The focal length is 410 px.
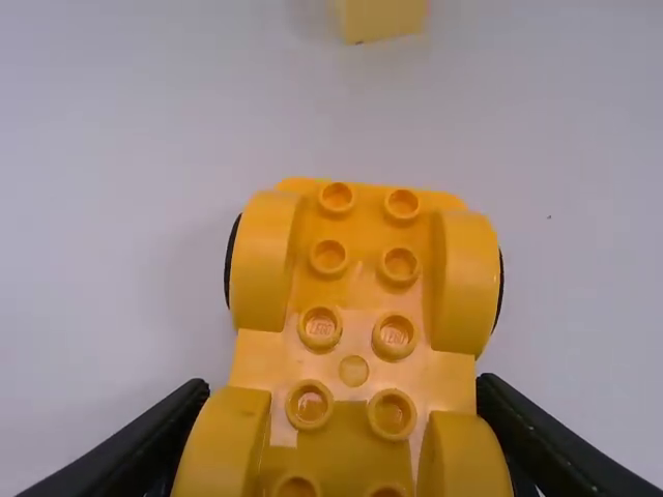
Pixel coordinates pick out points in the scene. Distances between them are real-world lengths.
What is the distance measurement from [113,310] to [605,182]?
15.3 centimetres

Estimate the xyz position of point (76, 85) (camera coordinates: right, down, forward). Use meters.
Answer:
(-0.099, -0.062, 0.149)

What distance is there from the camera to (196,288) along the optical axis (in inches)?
4.46

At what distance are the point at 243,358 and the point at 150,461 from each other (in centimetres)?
2.4

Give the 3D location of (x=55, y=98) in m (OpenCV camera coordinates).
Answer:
(-0.104, -0.056, 0.146)

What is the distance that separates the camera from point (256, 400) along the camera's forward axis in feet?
0.26

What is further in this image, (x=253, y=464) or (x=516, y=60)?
(x=516, y=60)

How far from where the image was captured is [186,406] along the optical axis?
81 millimetres

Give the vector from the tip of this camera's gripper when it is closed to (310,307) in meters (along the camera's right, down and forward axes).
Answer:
(-0.007, -0.023, -0.010)

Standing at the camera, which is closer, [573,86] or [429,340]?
[429,340]

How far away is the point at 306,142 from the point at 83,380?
0.310 ft

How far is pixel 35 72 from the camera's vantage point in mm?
152

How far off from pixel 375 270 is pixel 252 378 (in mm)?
35

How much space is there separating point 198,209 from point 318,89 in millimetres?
63

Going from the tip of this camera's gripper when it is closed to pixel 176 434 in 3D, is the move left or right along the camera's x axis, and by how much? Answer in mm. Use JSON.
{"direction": "left", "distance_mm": 31}

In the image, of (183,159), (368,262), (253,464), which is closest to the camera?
(253,464)

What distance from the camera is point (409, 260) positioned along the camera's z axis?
92 mm

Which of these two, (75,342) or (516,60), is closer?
(75,342)

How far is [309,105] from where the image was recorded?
0.472 feet

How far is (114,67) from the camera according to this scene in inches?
6.04

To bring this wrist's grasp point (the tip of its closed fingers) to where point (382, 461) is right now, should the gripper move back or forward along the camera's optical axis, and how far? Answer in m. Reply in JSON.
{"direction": "back", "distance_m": 0.018}

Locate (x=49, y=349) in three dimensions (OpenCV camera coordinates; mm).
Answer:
(-77, 26, 106)

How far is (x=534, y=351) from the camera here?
0.10 m

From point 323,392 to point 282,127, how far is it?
0.09 m

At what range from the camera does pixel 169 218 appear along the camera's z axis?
0.12m

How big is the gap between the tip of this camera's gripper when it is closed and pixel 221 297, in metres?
0.04

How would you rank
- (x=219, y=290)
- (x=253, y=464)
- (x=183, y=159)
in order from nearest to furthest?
1. (x=253, y=464)
2. (x=219, y=290)
3. (x=183, y=159)
